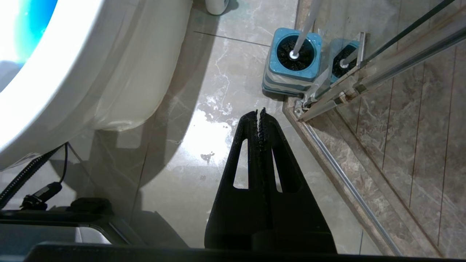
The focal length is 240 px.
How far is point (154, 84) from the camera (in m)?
0.570
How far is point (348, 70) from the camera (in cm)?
34.7
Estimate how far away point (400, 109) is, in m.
0.632
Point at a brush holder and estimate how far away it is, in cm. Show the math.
Pixel: (290, 74)
Edges: (267, 57), (319, 67)
Size in the image = √((319 − 267)² + (67 − 57)²) = 53 px
Actual size ≈ 10.7 cm
Distance = focal length × actual size / size in the image = 240 × 10.7 / 53 = 48.5 cm
